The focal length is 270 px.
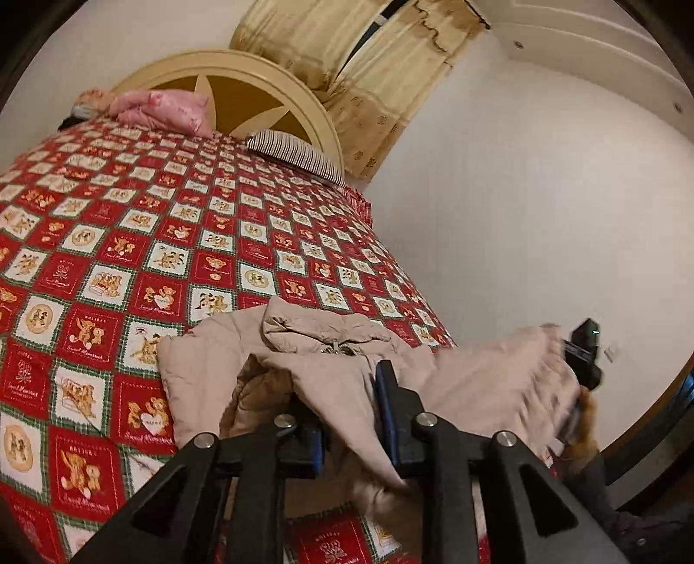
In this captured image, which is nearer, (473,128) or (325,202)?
(325,202)

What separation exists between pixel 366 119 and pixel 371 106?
4.09 inches

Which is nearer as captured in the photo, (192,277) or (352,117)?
(192,277)

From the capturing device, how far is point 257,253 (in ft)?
1.803

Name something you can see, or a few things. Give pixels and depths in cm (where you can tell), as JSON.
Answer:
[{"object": "striped pillow", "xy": [295, 154], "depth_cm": 129.6}, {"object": "white walls", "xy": [542, 208], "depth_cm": 124.2}, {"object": "round cream headboard", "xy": [269, 83], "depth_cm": 116.9}, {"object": "pink pillow", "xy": [165, 106], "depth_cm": 75.5}, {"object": "beige padded coat", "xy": [312, 347]}, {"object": "red teddy-bear quilt", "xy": [173, 243], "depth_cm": 41.7}]

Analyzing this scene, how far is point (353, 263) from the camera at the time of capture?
2.728 ft

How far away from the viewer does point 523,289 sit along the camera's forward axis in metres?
1.329

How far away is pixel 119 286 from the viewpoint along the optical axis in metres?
0.283

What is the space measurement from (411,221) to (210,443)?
86.22 inches

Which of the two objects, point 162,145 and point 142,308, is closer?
point 142,308

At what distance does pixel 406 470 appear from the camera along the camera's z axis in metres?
0.067

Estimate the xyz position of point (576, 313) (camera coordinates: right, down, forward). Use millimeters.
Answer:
(1209, 75, 1054)

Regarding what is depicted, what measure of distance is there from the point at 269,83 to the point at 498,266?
1810 millimetres

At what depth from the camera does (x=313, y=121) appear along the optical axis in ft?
4.757

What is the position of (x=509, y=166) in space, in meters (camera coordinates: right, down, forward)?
(1.079, -0.903, 1.422)

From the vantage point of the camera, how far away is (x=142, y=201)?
0.433 metres

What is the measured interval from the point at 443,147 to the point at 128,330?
2307mm

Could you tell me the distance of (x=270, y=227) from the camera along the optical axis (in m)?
0.685
